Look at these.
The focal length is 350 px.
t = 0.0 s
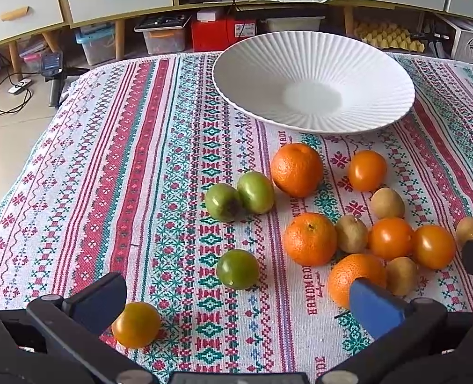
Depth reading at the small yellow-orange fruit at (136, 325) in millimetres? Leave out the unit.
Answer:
162
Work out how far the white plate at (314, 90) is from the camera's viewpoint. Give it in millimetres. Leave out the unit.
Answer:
316
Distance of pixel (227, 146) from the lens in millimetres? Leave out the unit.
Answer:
276
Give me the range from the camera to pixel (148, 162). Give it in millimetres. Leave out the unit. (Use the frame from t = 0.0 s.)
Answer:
267
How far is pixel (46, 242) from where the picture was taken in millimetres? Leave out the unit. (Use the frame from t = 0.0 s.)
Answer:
218
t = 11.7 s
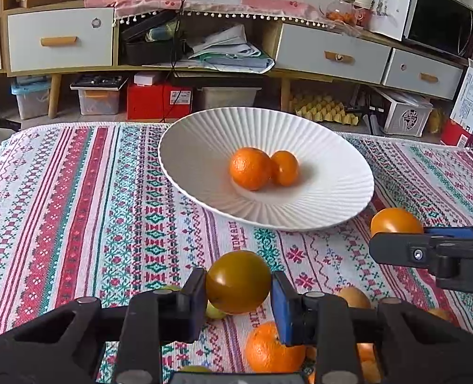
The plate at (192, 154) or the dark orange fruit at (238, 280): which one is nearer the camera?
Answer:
dark orange fruit
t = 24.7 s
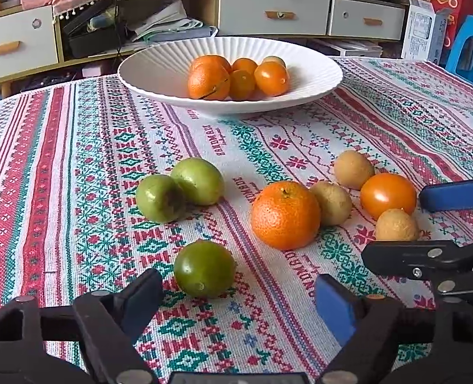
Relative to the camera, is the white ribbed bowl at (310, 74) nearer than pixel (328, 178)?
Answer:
No.
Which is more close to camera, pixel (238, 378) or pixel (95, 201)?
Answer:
pixel (238, 378)
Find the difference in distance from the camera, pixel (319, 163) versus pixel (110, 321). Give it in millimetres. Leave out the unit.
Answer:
136
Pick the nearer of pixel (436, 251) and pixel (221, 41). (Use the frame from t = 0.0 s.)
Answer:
pixel (436, 251)
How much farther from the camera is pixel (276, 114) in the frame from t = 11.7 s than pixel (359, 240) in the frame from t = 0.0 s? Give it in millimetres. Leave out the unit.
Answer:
156
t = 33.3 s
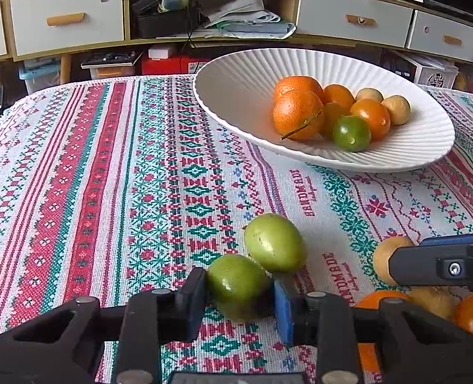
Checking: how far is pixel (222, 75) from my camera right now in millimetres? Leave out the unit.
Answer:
244
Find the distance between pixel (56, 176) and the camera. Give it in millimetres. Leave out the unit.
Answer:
192
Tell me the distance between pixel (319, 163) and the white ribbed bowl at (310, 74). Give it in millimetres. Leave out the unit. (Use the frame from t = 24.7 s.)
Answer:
102
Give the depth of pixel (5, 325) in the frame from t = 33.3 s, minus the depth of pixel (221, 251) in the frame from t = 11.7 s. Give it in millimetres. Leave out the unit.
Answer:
-127
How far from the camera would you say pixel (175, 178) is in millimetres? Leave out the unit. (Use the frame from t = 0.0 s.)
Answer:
254
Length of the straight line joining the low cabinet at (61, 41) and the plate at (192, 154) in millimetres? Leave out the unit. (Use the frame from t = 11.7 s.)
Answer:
739
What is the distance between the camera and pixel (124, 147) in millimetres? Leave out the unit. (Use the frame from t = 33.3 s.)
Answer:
218
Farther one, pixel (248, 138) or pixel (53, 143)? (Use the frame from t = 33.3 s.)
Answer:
pixel (53, 143)
